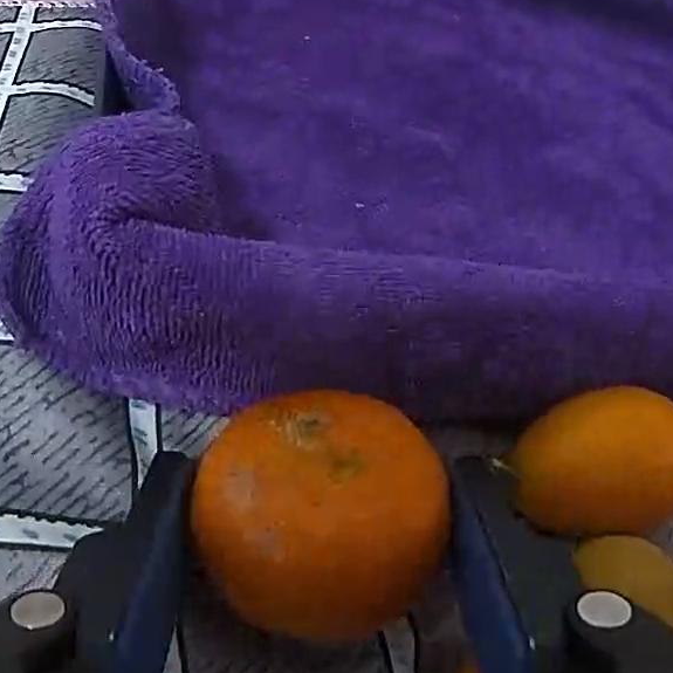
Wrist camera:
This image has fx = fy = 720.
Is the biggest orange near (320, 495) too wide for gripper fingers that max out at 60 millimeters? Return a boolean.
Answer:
False
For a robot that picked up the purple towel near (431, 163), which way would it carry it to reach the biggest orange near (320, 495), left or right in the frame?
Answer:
left
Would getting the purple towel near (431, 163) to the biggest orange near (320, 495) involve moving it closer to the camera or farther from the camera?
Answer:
closer
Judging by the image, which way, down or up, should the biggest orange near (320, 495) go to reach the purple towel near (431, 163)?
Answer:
up
